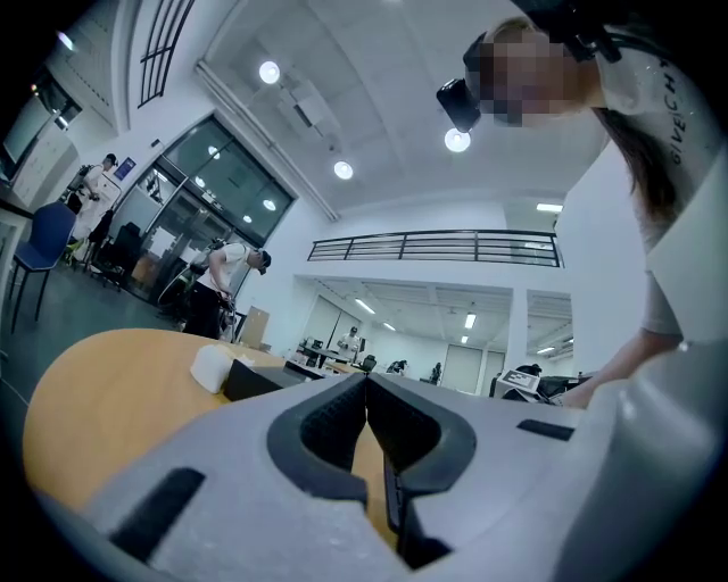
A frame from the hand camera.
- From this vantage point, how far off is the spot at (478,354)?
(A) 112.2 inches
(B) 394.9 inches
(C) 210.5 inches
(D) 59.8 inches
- (C) 210.5 inches
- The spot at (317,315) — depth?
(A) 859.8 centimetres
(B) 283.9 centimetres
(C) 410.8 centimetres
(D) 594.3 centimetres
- (D) 594.3 centimetres
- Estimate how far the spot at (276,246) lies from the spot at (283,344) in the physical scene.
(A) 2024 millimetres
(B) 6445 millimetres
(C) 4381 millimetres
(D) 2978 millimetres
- (D) 2978 millimetres
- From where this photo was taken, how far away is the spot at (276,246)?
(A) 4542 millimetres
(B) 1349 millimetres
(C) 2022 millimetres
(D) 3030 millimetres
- (A) 4542 millimetres
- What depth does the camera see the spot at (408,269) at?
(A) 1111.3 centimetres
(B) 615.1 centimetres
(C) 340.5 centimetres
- (C) 340.5 centimetres
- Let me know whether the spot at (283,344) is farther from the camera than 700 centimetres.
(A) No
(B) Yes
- (A) No
